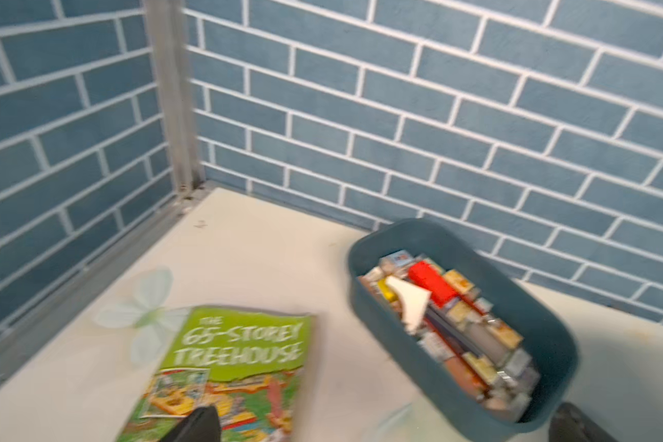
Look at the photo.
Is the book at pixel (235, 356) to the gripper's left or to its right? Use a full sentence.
To bring the tool in line with the book at pixel (235, 356), nudge it left.
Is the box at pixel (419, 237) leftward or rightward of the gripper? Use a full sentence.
With respect to the fingers, the box at pixel (419, 237) is located on the right.
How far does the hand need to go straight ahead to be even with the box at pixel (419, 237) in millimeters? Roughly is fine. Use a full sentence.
Only counting the approach direction, the box at pixel (419, 237) is forward of the fingertip plane by 352mm.
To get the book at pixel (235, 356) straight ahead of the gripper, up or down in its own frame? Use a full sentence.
To aim directly at the book at pixel (235, 356), the end effector must shift, in its own frame, down.
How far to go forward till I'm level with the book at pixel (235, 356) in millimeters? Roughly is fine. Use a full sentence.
Ignoring sideways offset, the book at pixel (235, 356) is ahead of the fingertips along the gripper's pointing direction by 160mm.
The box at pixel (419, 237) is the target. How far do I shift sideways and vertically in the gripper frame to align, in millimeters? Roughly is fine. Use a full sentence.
The alignment correction needed for the box at pixel (419, 237) in the gripper's own frame is 50mm to the right and 153mm down.
